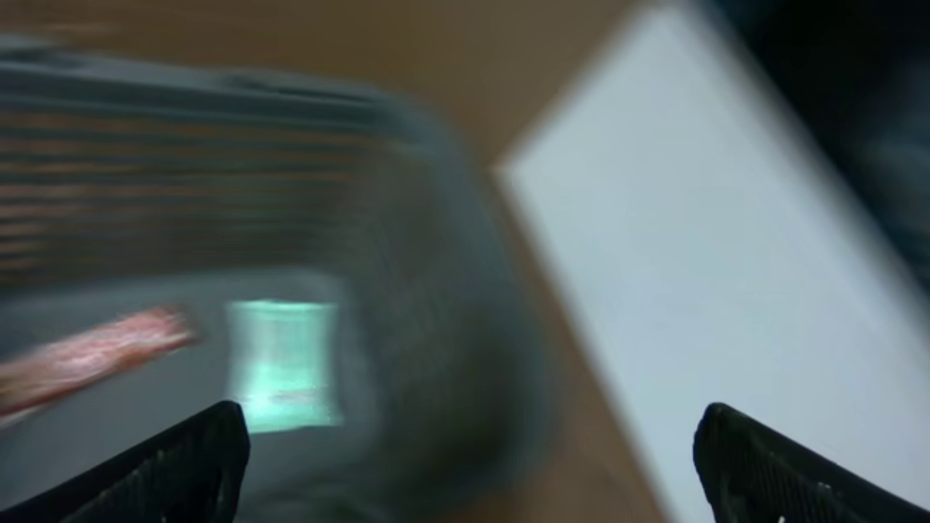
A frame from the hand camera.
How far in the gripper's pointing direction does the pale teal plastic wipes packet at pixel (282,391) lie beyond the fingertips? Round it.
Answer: 28 cm
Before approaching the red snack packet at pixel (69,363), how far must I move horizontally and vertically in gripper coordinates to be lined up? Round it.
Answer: 33 cm left, 17 cm down
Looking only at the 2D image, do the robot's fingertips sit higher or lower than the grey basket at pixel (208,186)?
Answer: lower
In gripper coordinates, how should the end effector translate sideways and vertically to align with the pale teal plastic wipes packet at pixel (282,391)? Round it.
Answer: 18 cm left, 24 cm down
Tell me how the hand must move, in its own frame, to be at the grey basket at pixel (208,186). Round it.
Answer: 21 cm left, 4 cm down, 29 cm forward
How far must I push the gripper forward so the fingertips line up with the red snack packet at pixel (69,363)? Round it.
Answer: 23 cm
